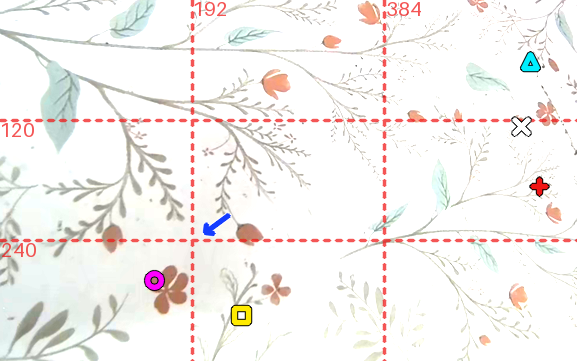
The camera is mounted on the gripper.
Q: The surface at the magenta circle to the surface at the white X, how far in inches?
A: 8.6 inches.
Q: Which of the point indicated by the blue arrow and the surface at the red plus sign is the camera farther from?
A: The surface at the red plus sign.
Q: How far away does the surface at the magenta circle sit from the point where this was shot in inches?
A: 7.0 inches.
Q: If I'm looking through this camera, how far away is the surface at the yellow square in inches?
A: 7.1 inches.
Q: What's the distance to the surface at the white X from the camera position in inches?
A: 9.0 inches.
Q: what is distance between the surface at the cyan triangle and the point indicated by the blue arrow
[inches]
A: 8.9 inches.
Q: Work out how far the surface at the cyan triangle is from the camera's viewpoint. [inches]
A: 9.6 inches.
